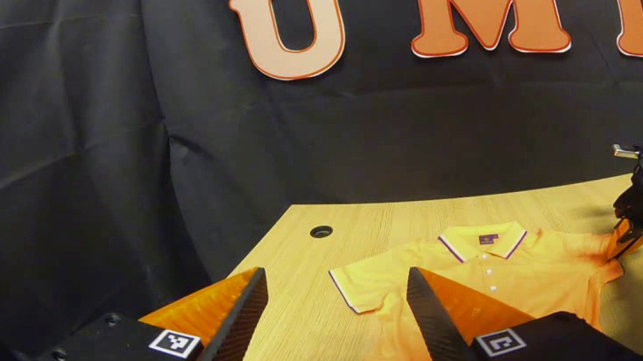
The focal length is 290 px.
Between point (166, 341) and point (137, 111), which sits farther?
point (137, 111)

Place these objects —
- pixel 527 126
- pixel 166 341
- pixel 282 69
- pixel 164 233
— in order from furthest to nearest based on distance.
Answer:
pixel 164 233
pixel 282 69
pixel 527 126
pixel 166 341

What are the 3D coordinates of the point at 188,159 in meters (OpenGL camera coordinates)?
(-0.395, 0.061, -0.771)

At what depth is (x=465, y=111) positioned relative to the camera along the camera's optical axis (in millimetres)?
563

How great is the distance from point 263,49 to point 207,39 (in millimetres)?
190

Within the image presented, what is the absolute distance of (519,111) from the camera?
515 millimetres

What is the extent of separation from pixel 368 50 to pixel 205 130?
19.83 inches

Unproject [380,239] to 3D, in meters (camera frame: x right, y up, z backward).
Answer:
(0.127, -0.149, -0.603)

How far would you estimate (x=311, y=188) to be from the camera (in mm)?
802

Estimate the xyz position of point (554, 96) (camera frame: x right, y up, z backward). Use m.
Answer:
(0.541, 0.202, -0.463)

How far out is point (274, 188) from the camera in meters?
0.843

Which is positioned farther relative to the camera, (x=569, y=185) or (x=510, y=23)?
(x=569, y=185)

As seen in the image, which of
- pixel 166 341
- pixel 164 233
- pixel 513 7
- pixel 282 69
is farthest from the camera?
pixel 164 233

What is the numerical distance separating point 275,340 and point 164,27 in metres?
0.904

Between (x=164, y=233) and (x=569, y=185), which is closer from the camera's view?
(x=569, y=185)

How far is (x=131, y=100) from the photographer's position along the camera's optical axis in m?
0.627

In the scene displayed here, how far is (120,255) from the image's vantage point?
592 millimetres

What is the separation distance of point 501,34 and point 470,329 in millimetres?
630

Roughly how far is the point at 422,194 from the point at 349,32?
49.1cm

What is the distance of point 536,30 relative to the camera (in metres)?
0.392

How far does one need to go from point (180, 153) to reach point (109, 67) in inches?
14.20

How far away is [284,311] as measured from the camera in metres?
0.448

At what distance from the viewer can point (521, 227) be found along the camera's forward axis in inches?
18.60
